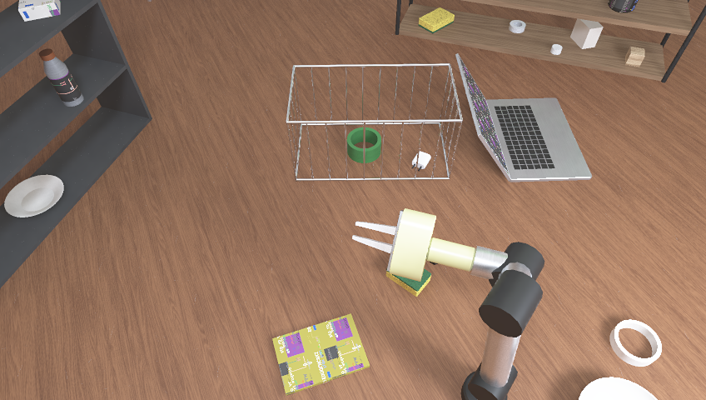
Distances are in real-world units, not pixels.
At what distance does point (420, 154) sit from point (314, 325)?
22.45 inches

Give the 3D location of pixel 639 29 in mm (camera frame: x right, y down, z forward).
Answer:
(1050, -623, 1763)

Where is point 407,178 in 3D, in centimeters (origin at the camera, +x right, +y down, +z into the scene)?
(14.8, -5.8, 130.9)

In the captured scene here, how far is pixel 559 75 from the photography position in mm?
1597

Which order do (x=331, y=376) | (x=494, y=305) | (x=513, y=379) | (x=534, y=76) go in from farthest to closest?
(x=534, y=76), (x=331, y=376), (x=513, y=379), (x=494, y=305)

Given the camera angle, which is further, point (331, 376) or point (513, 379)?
point (331, 376)

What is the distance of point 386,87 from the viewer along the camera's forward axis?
5.149 ft

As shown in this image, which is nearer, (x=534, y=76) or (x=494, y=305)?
(x=494, y=305)

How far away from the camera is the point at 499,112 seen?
1.46 m

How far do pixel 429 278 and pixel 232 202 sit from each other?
550mm

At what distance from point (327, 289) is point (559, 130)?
2.749ft

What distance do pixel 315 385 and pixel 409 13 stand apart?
55.08 inches

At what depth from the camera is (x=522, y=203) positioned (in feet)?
4.13

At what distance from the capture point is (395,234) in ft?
2.66

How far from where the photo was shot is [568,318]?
3.461 ft

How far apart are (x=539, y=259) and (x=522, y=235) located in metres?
0.44

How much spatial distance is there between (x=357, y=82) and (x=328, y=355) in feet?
3.02

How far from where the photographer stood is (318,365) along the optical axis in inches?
38.83

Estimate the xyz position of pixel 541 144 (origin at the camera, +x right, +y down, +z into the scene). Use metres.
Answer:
(0.539, -0.158, 1.378)

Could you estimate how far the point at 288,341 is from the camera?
1020 mm

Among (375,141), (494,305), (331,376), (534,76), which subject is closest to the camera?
(494,305)

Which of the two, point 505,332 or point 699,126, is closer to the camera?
point 505,332

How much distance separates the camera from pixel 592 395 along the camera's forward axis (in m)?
0.94
